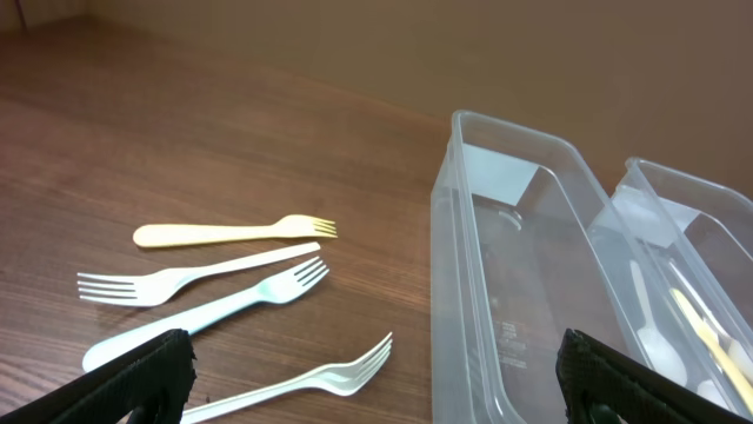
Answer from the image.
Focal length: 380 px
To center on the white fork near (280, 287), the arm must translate left.
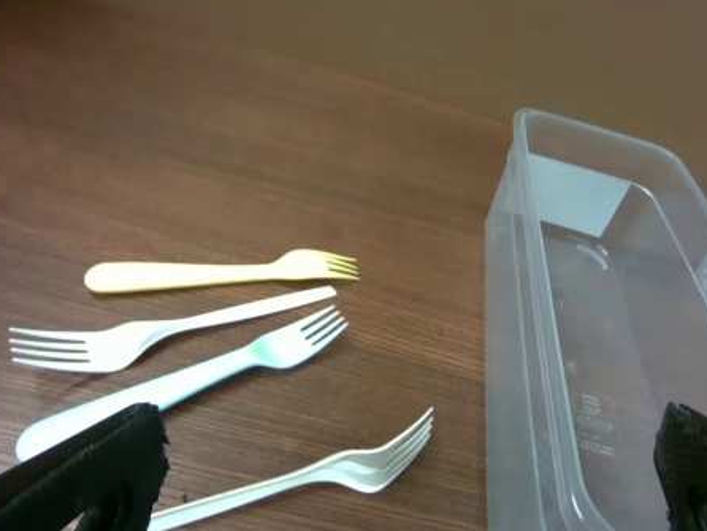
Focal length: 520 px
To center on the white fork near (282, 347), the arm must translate left.
